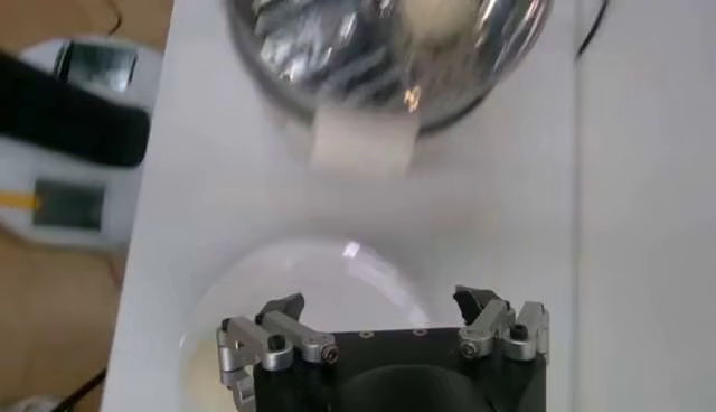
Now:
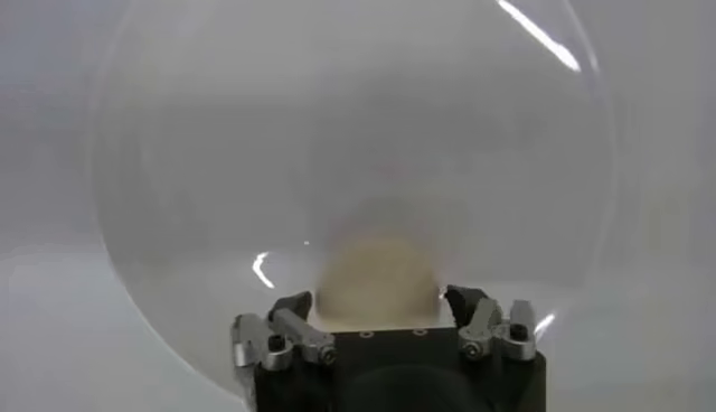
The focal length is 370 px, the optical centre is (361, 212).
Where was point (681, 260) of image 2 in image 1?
out of view
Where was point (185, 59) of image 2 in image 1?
[223, 301]
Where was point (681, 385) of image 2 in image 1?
out of view
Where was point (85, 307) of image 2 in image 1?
out of view
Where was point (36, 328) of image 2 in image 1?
out of view
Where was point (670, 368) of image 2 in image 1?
out of view
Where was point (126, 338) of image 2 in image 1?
out of view
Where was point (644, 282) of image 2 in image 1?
out of view
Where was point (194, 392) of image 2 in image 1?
out of view
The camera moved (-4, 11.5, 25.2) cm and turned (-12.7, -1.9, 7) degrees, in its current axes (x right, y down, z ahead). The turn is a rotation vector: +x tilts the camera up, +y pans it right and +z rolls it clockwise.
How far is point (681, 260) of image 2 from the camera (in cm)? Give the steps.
In image 1: out of view, so can't triangulate
Estimated depth ≈ 28.5 cm
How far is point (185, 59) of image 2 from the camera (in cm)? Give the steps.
In image 1: (223, 301)
Lens distortion: small
Without the rotation = (223, 301) rotated by (12.7, 1.9, -7) degrees = (247, 232)
Disparity in y = 232 - 59 = 173 px
Pixels from centre = 232 - 212 = 20 px
Depth = (focal length * move down - pixels from centre * move ahead) / disparity = (370 * 11.5 - 20 * 25.2) / 173 = (4255 - 504) / 173 = 3751 / 173 = 21.7 cm
